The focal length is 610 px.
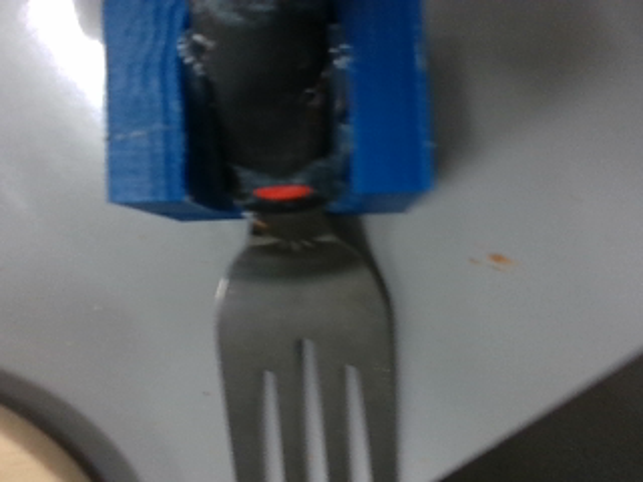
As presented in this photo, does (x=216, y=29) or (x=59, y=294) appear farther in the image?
(x=59, y=294)

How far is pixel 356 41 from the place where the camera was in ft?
0.308

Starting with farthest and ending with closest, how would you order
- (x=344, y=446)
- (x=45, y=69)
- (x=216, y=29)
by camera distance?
(x=344, y=446), (x=45, y=69), (x=216, y=29)

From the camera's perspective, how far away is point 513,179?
14.3cm

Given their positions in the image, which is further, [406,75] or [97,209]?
[97,209]

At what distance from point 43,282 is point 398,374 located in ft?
0.294

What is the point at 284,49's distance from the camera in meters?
0.090

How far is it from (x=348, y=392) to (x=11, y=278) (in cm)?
8.6

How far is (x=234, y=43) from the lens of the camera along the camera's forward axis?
3.50 inches

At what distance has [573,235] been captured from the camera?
0.146m

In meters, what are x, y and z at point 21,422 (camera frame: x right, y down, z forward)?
(-0.073, 0.043, 0.146)

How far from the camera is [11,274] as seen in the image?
0.486 ft

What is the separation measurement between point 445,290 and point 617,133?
53 millimetres

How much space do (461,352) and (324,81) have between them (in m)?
0.085

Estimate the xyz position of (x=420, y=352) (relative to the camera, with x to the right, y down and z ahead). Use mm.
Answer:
(23, 29, 154)

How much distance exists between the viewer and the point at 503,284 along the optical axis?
0.490ft

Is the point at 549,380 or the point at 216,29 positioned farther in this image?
the point at 549,380

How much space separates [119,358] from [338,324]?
5.6 cm

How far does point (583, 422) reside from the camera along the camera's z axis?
16.4cm

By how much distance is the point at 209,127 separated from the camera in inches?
3.97

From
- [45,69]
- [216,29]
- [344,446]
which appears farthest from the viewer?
[344,446]

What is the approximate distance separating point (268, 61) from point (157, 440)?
0.362 feet

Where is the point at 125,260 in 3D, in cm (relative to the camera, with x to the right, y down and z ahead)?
(-4.9, 0.5, 14.7)
